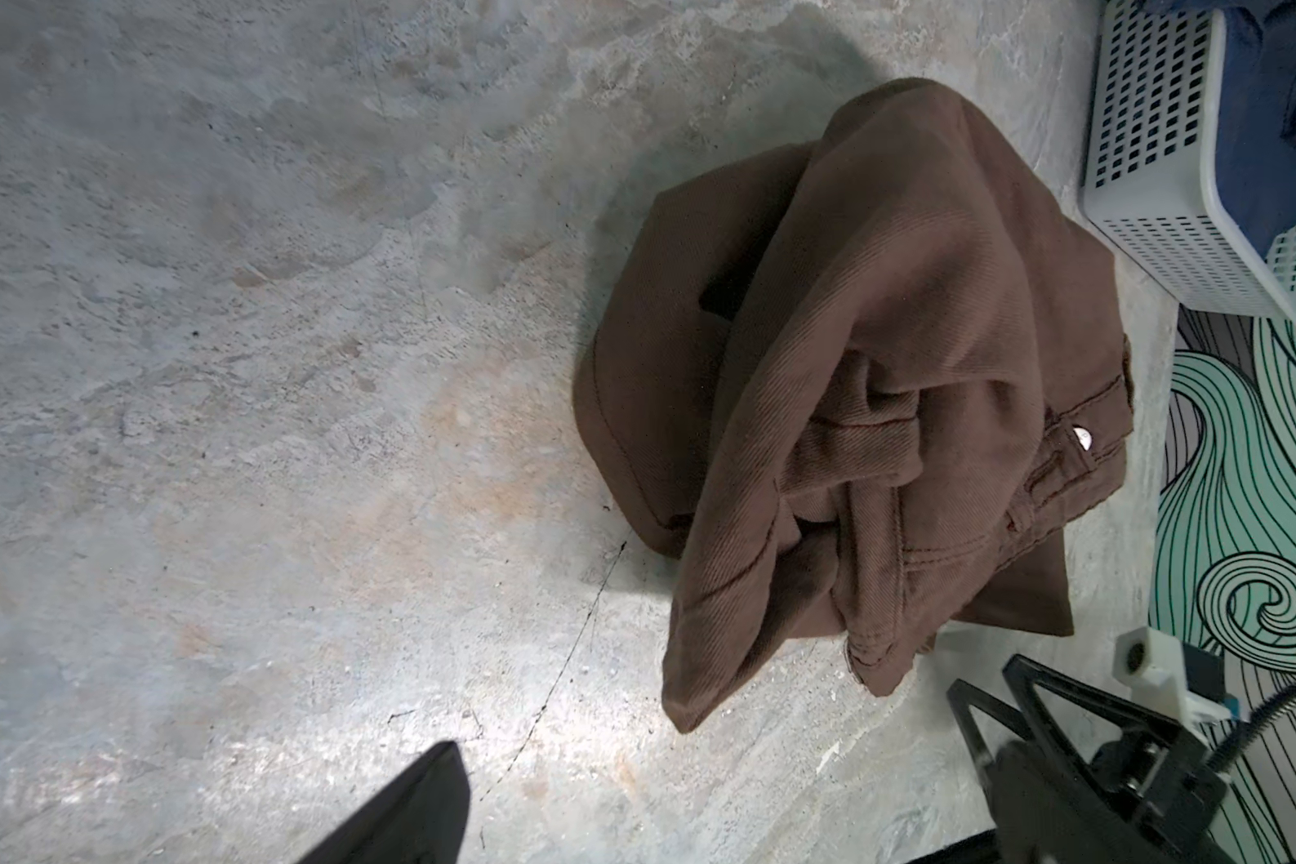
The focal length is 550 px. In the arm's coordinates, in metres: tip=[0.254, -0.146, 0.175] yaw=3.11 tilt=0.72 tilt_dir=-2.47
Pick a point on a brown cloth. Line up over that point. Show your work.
Brown cloth: at (852, 394)
Spot straight below the gripper: (502, 571)
Error right in the image ≈ 0.104 m
Error up in the image ≈ 0.067 m
Image right, in the arm's axes = (cos(yaw), sin(yaw)) = (cos(3.11), sin(3.11)) = (-1.000, 0.032)
Image up, in the arm's axes = (-sin(yaw), cos(yaw)) = (-0.032, -1.000)
Move = error right × image right + error up × image up = 0.104 × (-1.000, 0.032) + 0.067 × (-0.032, -1.000) = (-0.106, -0.064) m
Goal = tip + move = (0.254, -0.146) + (-0.106, -0.064) = (0.148, -0.210) m
Length of the move = √((-0.106)² + (-0.064)²) = 0.124 m
Already lined up (within 0.02 m)? 0.124 ≥ 0.02, so no
